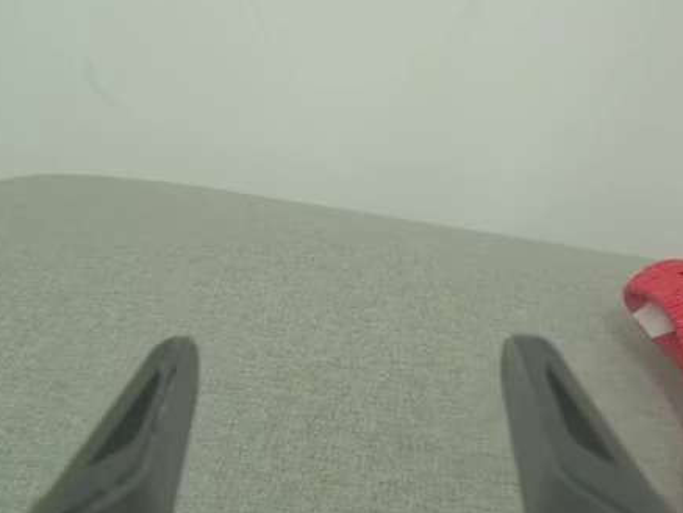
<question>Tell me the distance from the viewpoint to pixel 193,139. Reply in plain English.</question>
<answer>It's 70.8 centimetres away.</answer>
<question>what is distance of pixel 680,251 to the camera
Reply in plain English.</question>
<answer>68.6 centimetres from the camera.</answer>
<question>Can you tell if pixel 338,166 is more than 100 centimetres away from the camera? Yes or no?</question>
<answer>no</answer>
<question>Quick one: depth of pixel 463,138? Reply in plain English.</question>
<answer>Pixel 463,138 sits about 67.6 centimetres away.</answer>
